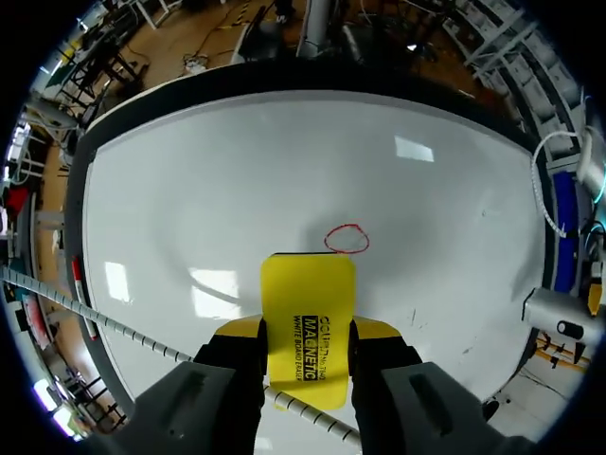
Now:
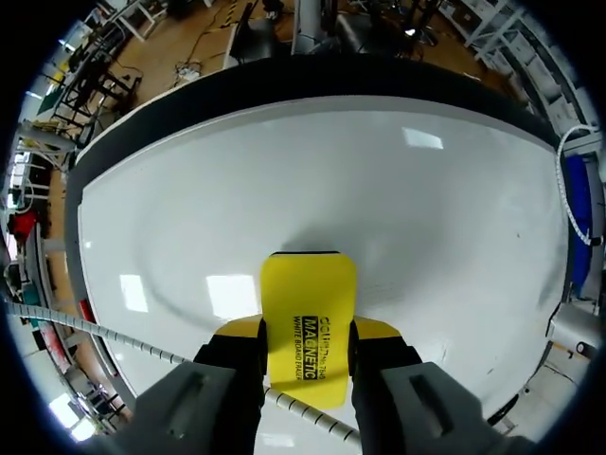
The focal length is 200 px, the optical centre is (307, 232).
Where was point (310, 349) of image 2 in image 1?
moved
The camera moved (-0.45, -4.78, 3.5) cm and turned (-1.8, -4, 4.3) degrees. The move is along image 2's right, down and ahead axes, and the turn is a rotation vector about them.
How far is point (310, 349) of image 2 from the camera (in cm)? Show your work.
Match in image 1: it moved, so can't triangulate
Estimated depth ≈ 8.7 cm
